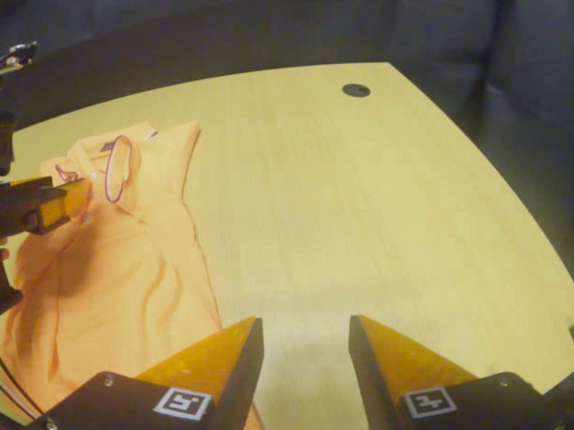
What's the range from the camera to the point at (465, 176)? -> 36.2 centimetres.
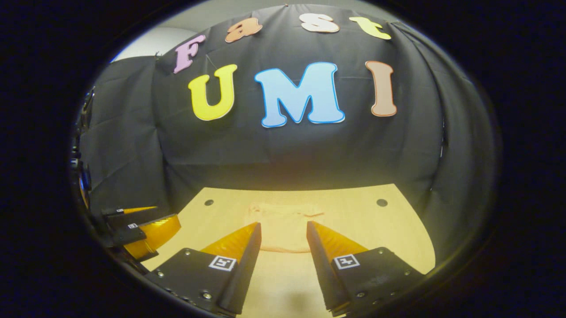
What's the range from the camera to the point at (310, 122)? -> 58.0 centimetres.
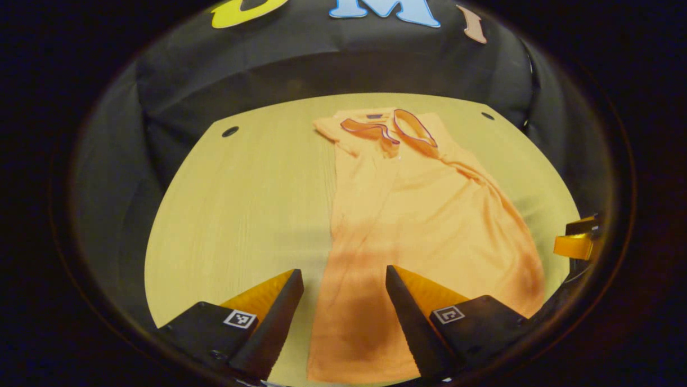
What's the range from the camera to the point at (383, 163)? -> 28.8 centimetres.
